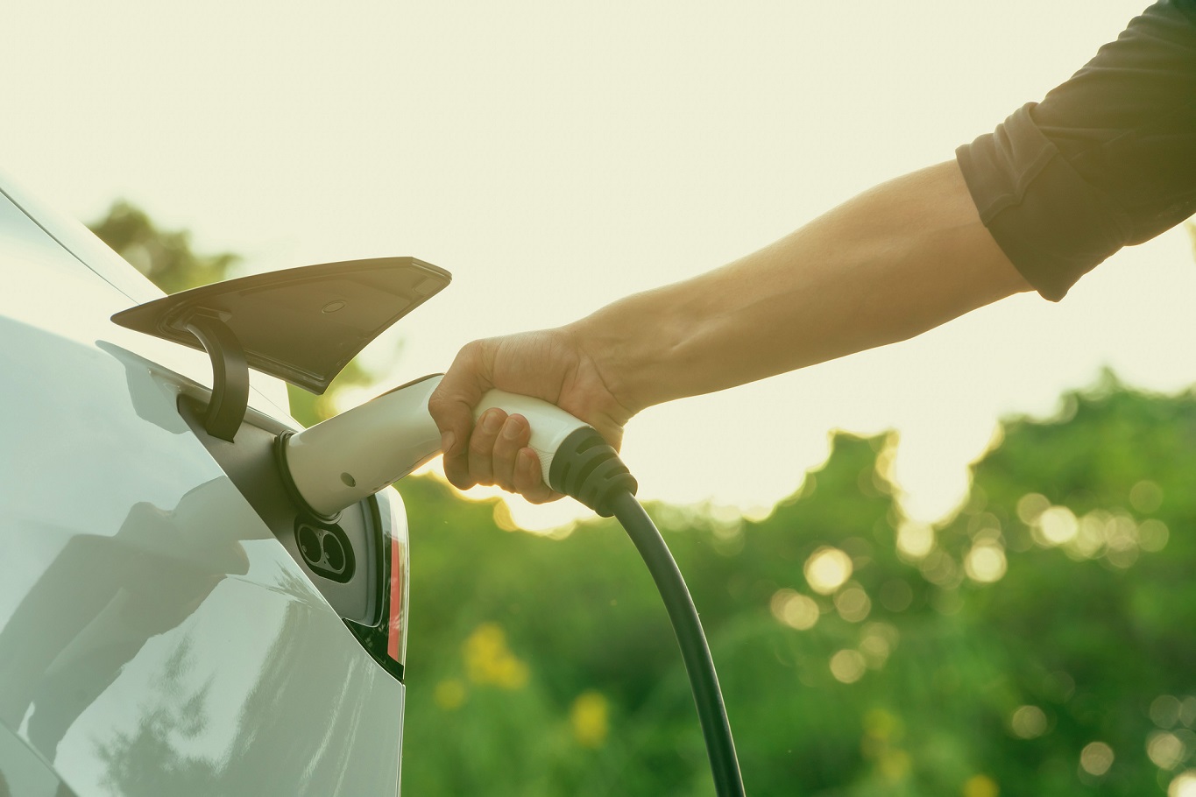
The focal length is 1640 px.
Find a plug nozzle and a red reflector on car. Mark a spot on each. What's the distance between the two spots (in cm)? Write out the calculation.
Plug nozzle: at (414, 439), depth ≈ 106.8 cm
Red reflector on car: at (396, 601), depth ≈ 103.8 cm
Offset in the image plane ≈ 10.2 cm
Depth offset = 106.8 − 103.8 = 3.0 cm
Straight-line distance = √(offset in the image plane² + depth offset²) = √(10.2² + 3.0²) = 10.6 cm
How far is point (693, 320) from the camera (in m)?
1.193
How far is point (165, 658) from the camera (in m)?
0.842
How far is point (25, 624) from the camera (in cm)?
80.6
